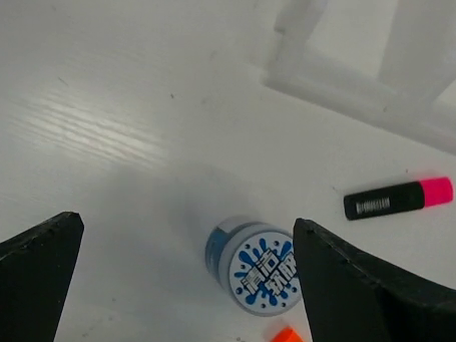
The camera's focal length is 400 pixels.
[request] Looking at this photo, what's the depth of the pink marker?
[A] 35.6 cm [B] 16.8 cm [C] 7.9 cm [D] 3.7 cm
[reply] A
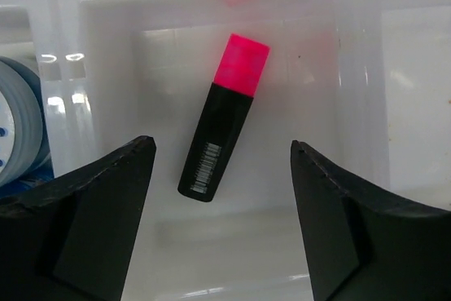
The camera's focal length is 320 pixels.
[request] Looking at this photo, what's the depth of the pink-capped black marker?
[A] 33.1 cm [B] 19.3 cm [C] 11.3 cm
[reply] B
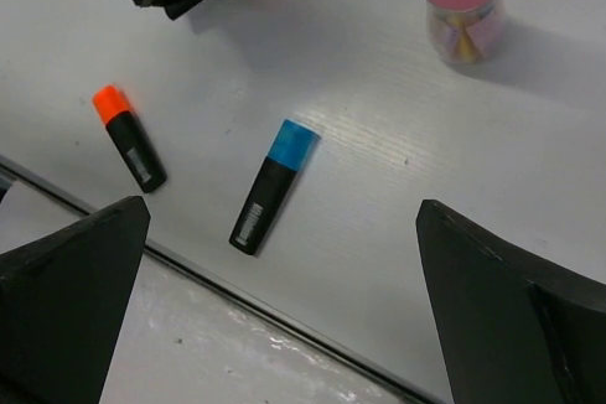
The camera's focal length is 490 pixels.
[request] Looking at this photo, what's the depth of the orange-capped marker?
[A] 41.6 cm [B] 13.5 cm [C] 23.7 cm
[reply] A
